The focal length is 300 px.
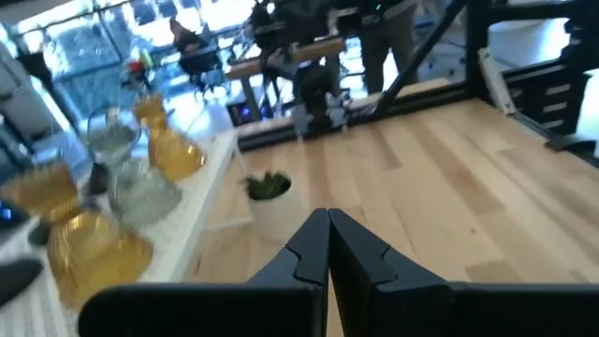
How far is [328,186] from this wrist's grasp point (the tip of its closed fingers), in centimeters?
44.9

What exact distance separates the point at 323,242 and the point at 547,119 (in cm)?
90.6

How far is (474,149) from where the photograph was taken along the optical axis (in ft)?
1.778

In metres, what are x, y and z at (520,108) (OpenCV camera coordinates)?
(0.533, -0.156, 0.729)

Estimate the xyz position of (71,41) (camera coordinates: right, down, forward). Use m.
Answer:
(-2.949, -1.675, 3.845)

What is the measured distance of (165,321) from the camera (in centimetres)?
3.6

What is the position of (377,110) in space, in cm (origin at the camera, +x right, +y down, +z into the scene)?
(18.7, -15.1, 74.5)

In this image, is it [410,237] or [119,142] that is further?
[410,237]

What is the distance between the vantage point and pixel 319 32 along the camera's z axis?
0.520m

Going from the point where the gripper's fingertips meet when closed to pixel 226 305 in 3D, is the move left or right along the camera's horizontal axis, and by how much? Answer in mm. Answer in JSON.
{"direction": "left", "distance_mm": 19}

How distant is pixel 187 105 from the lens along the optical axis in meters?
4.245

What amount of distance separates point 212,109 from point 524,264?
4.257 m

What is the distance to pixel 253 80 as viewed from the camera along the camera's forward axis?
2.037 metres

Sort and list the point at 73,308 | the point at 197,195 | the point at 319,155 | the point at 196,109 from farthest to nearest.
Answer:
1. the point at 196,109
2. the point at 319,155
3. the point at 197,195
4. the point at 73,308

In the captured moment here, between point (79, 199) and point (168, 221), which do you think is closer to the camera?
point (79, 199)

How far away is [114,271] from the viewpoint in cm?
21.9

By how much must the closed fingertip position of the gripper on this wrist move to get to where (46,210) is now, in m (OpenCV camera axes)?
(-0.182, 0.006, 0.092)

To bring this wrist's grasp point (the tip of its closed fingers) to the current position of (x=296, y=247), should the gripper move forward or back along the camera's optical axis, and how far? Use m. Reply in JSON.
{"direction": "back", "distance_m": 0.035}

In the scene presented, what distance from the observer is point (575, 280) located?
302 mm

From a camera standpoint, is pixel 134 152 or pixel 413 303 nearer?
pixel 413 303

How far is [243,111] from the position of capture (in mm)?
2684

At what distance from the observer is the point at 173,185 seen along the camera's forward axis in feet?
1.055

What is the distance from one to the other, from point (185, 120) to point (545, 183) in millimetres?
4194

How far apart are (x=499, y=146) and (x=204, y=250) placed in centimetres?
53.5

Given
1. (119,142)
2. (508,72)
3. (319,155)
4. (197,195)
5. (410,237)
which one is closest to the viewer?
(119,142)

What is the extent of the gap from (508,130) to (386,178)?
0.258 metres

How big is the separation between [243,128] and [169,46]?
11.917 ft
